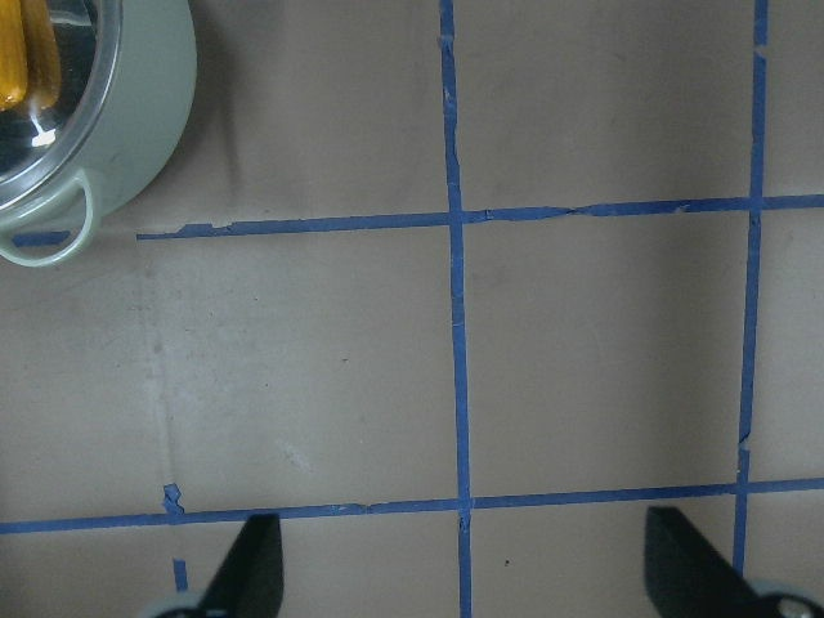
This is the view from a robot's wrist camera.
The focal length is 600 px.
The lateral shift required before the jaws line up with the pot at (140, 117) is 17.9cm to the left.
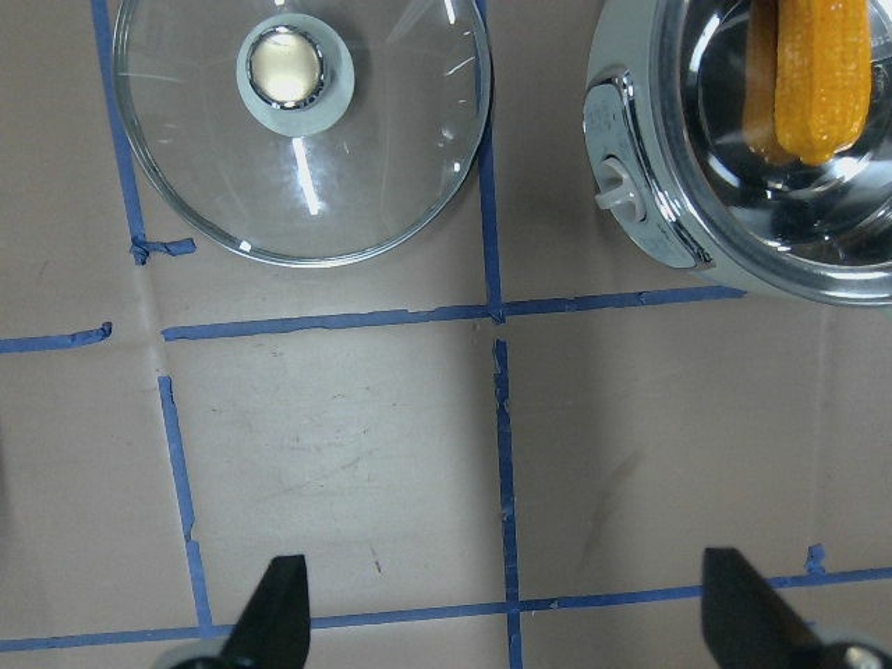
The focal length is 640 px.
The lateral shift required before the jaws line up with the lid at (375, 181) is 6.3cm to the left.
